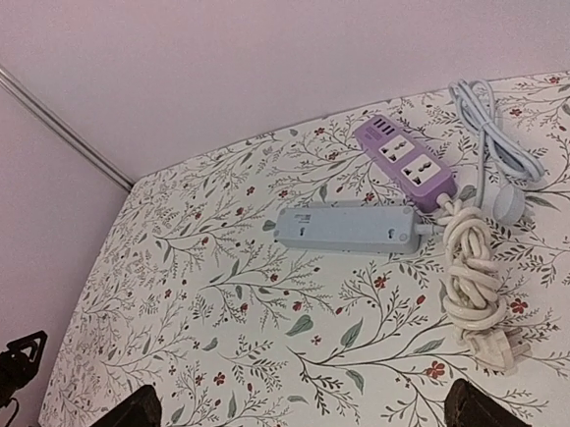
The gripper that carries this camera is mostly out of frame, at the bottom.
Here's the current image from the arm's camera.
**Question:** how much up/down does the arm need to go, in the gripper's own frame, to face the purple power strip straight on
**Answer:** up by 0.012 metres

**Question:** Is the purple power strip on the gripper's right or left side?
**Answer:** right

**Question:** Report the distance the purple power strip lies ahead of the fingertips along the gripper's heading.
**Answer:** 0.290 metres

